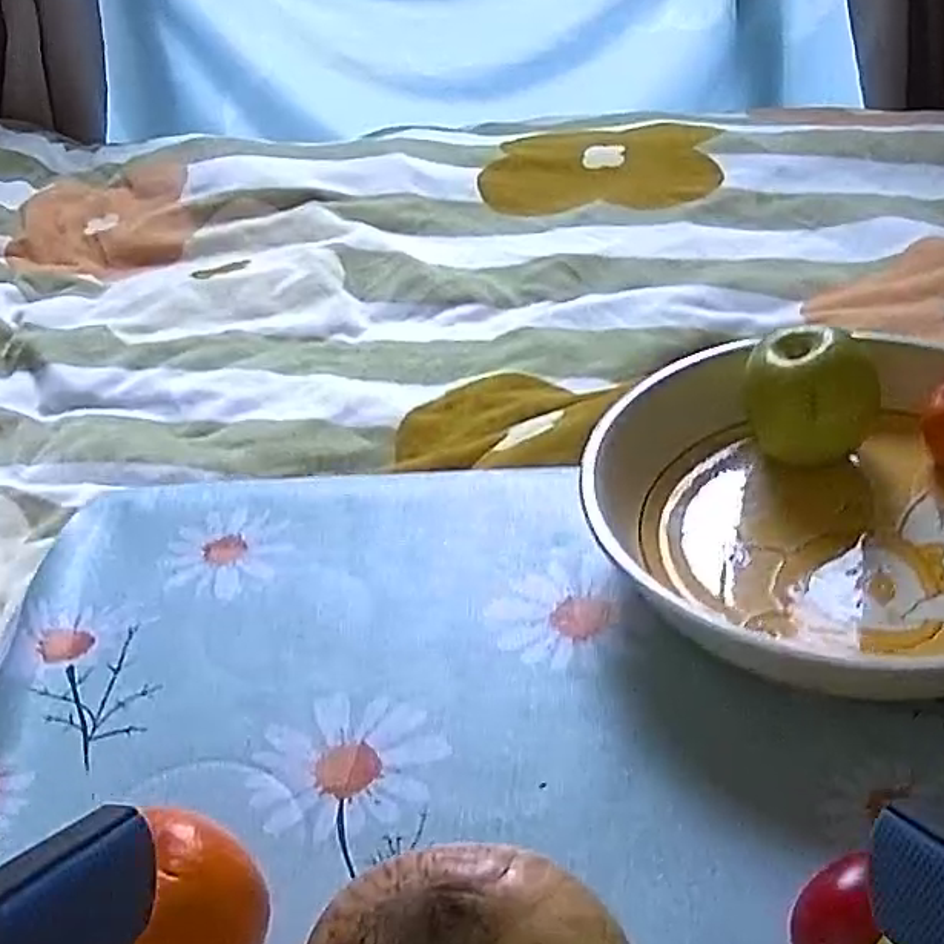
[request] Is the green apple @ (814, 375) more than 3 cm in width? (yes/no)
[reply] yes
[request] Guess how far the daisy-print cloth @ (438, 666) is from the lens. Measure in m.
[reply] That's 0.377 m.
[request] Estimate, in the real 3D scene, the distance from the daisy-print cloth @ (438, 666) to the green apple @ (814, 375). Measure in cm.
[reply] Approximately 17.1 cm.
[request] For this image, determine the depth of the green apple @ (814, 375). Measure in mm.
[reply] I'd estimate 404 mm.
